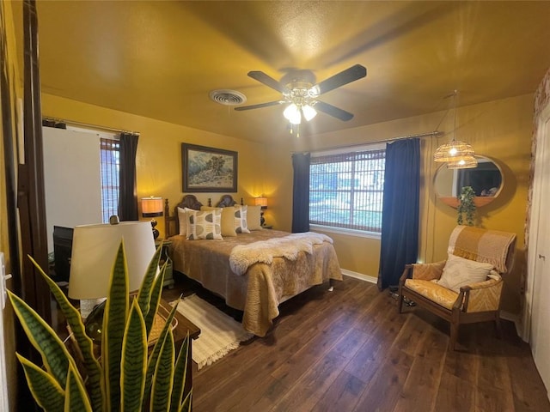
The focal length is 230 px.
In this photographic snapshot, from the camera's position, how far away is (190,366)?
3.51ft

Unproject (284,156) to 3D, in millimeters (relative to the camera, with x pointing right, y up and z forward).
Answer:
(200, 1002, 4637)

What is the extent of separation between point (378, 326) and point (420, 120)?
8.72ft

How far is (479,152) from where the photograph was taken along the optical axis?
8.86 ft

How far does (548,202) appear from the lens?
1.87 m

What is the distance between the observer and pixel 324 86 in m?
1.73

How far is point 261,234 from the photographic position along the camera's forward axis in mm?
3689

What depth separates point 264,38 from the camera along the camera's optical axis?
1568 millimetres

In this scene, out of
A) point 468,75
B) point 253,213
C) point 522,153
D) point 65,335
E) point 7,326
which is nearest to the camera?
point 7,326

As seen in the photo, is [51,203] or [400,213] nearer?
[51,203]

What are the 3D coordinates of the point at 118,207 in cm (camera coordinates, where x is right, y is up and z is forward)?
(-212, -2, 309)

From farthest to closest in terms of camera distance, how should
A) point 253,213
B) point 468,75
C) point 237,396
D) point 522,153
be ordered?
point 253,213
point 522,153
point 468,75
point 237,396

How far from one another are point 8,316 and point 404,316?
310 cm

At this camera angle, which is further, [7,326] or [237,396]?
[237,396]

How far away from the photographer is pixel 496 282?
2.10m

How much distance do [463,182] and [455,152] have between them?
1.78ft

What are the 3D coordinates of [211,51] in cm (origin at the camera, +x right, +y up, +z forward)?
(-47, 116, 171)

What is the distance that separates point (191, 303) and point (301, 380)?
165 centimetres

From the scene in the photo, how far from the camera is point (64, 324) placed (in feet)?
3.72

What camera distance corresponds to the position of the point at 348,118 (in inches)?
88.3

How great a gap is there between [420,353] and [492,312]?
0.81 meters

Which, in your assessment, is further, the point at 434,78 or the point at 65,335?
the point at 434,78

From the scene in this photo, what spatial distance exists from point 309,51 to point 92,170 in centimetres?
240
